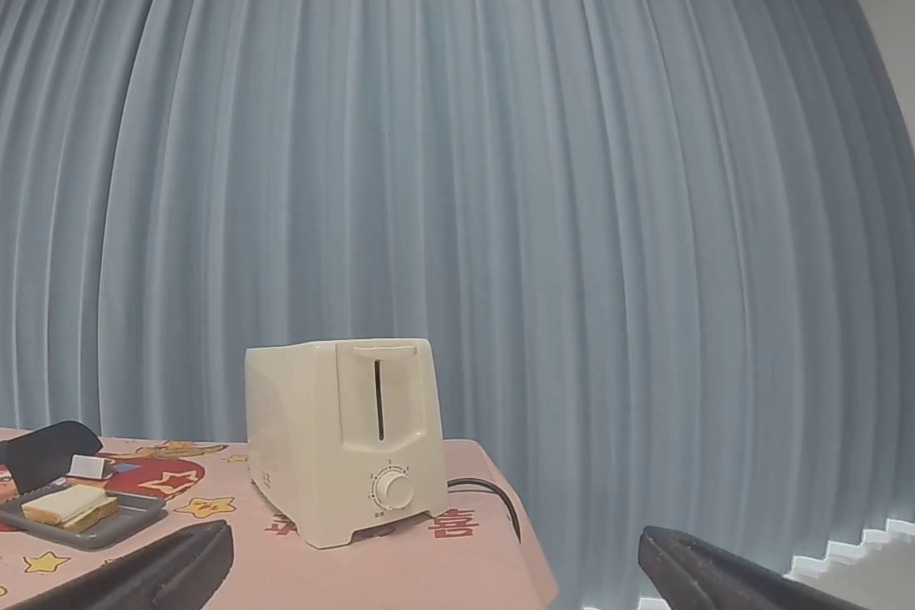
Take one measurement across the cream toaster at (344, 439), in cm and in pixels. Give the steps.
True span ≈ 15.1 cm
Opposite edges: (337, 340), (351, 534)
Apparent span = √((351 - 337)² + (534 - 340)²) = 195 px
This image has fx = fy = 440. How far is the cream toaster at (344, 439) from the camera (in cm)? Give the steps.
Distance = focal length · true span / apparent span = 440 · 15.1 / 195 = 34.1 cm
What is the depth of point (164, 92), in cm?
124.8
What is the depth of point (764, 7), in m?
1.227
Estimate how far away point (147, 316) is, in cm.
120.0
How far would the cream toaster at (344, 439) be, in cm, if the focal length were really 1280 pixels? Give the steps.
Distance = focal length · true span / apparent span = 1280 · 15.1 / 195 = 99.1 cm
